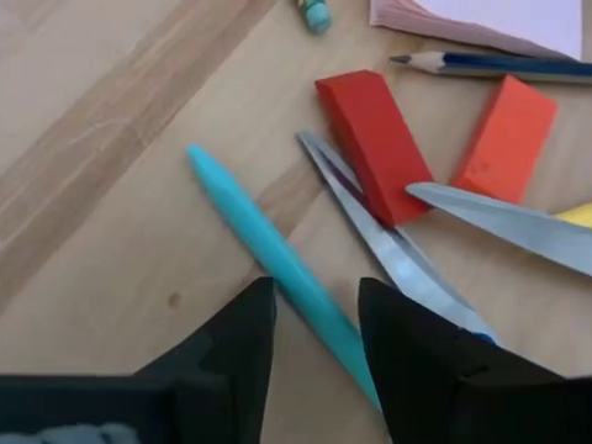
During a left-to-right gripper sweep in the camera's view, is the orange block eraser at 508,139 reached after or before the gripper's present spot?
After
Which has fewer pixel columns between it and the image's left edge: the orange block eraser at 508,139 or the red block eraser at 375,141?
The red block eraser
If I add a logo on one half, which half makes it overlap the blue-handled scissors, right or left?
Right
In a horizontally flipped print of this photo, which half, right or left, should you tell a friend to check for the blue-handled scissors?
Left
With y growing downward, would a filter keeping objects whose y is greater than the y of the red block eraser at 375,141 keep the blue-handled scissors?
Yes
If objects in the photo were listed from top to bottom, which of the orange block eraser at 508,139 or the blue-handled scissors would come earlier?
The orange block eraser
